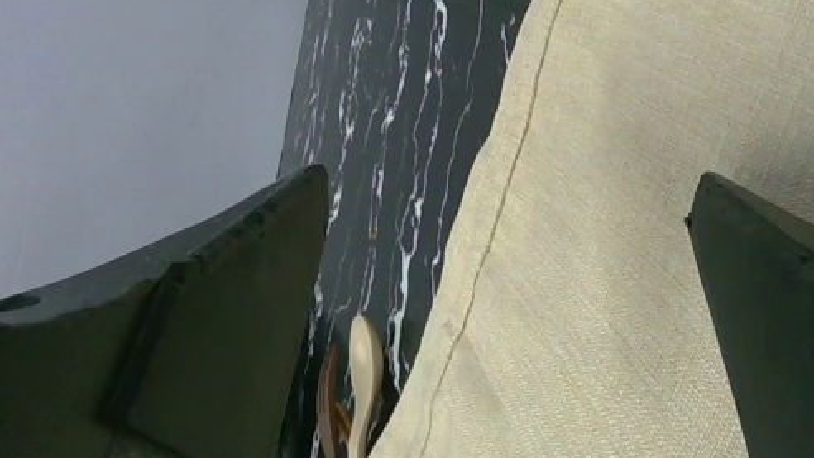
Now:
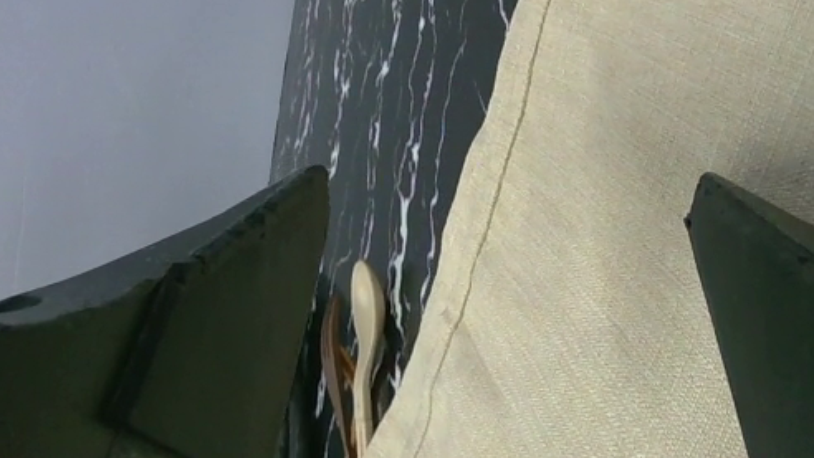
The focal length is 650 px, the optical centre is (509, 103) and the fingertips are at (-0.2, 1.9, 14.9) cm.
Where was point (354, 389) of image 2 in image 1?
[349, 446]
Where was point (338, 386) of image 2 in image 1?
[332, 441]
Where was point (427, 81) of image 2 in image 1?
[432, 136]
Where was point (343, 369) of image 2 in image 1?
[338, 424]
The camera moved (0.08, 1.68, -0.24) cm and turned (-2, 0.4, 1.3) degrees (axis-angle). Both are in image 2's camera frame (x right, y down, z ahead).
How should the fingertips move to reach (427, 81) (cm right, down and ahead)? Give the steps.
In image 1: (432, 136)
Lens distortion: small
With the camera's turn undone = (432, 136) rotated by (2, -0.4, -1.3) degrees = (428, 115)
Parallax in y = 115 - 81 = 34 px
Pixels from centre = 115 - 103 = 12 px
Depth = (focal length × move down - pixels from centre × move ahead) / parallax = (650 × 1.68 - 12 × (-0.24)) / 34 = (1092 - (-2.88)) / 34 = 1094.88 / 34 = 32.2 cm
Right of the camera = (x - centre x) × depth / focal length = (427 - 509) × 32.2 / 650 = -4.1 cm
Down from the camera = (y - centre y) × depth / focal length = (81 - 103) × 32.2 / 650 = -1.1 cm
From the fingertips = (right, down, depth) - fingertips = (-4.1, -1.1, 32.2) - (-0.2, 1.9, 14.9) = (-3.9, -3.0, 17.3) cm
Would closing now pinch that exact spot? no
